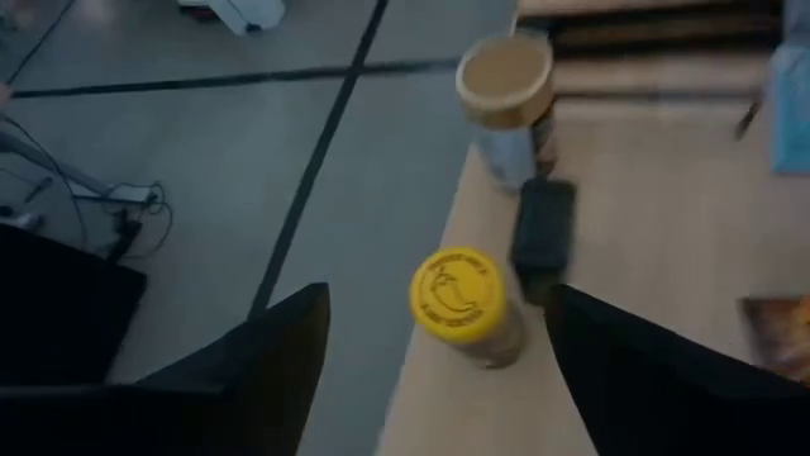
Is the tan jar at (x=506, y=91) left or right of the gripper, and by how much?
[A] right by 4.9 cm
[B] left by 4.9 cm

A

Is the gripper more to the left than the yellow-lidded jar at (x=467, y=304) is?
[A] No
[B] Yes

B

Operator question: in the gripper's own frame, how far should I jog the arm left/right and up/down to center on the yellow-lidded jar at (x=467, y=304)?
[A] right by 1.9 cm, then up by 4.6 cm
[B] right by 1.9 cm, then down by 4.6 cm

B

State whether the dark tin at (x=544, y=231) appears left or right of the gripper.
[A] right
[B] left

A

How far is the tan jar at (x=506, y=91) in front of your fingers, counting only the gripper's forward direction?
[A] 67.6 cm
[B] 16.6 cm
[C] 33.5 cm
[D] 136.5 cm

B

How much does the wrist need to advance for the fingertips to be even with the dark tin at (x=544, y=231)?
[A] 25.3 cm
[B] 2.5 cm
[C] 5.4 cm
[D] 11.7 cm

D

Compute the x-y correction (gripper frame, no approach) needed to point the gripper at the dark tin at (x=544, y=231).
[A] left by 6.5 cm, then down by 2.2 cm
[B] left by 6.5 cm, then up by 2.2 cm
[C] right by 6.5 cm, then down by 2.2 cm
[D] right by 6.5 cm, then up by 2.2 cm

C

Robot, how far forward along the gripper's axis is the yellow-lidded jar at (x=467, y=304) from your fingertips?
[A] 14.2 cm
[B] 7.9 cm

B

